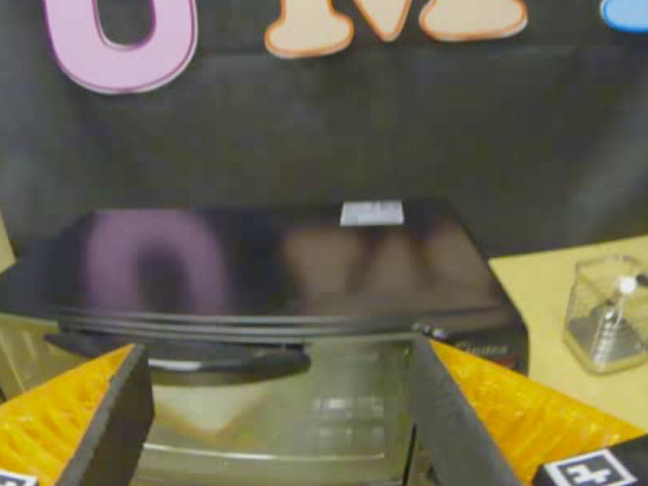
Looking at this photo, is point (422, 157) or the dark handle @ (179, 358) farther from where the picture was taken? It would be point (422, 157).
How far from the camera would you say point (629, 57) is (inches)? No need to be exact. It's about 25 in away.
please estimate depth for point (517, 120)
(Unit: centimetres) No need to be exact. Looks like 71 cm.
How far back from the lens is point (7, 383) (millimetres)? Depth: 303 mm.
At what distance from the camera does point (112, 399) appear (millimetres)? Point (112, 399) sits about 117 mm away.
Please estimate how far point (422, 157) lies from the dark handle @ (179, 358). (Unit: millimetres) roughly 563 mm
